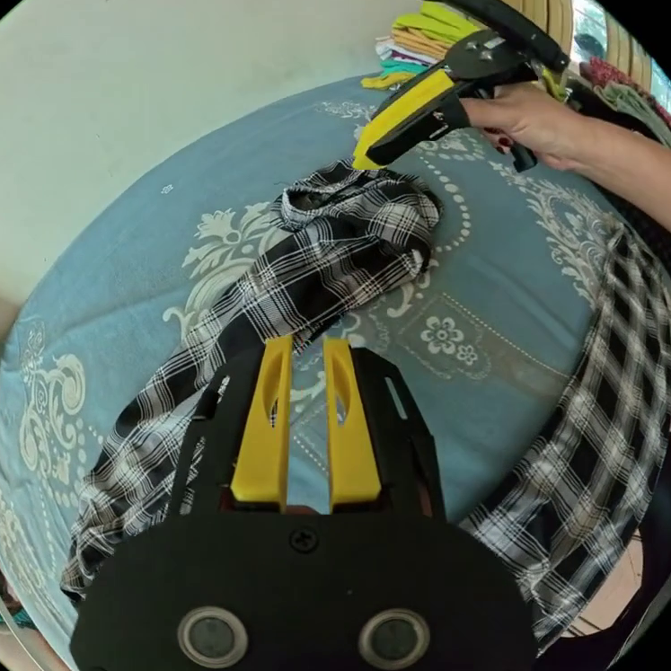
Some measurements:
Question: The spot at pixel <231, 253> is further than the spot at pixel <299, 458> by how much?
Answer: Something like 96 millimetres.

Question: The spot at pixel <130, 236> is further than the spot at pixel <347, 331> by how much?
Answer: Something like 86 millimetres.

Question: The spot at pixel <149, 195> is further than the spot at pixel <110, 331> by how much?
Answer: Something like 113 millimetres.

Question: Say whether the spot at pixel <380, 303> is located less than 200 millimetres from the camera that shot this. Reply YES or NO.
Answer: NO

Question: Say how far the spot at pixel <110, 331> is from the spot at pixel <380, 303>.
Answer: Close to 394 millimetres.

